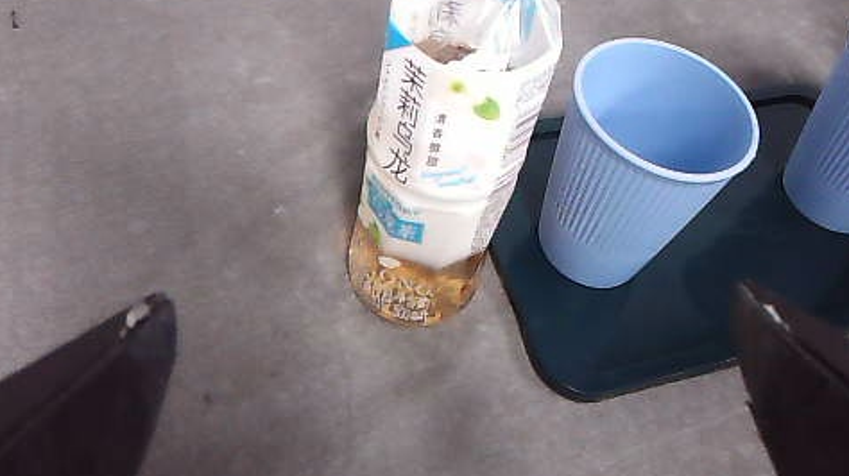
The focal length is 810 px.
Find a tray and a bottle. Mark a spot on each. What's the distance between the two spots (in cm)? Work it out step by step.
Tray: at (599, 344), depth ≈ 38.6 cm
Bottle: at (471, 49), depth ≈ 26.1 cm
Gap in the image plane ≈ 14.4 cm
Depth gap = 38.6 - 26.1 = 12.5 cm
Total distance = √(gap in the image plane² + depth gap²) = √(14.4² + 12.5²) = 19.1 cm
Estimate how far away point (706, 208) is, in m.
0.46
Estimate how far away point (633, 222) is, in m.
0.35
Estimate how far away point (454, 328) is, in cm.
38.3
